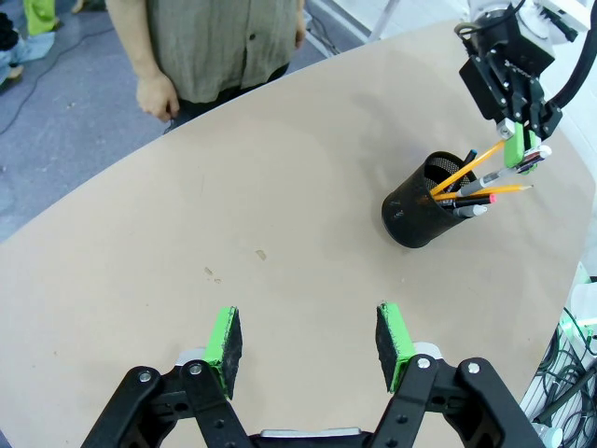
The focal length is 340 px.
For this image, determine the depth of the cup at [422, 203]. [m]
0.341
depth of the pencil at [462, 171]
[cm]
33.8
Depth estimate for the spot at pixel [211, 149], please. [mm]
389
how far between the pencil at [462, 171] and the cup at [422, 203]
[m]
0.061
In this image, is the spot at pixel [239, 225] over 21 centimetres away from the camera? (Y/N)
Y
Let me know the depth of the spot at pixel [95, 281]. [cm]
30.5
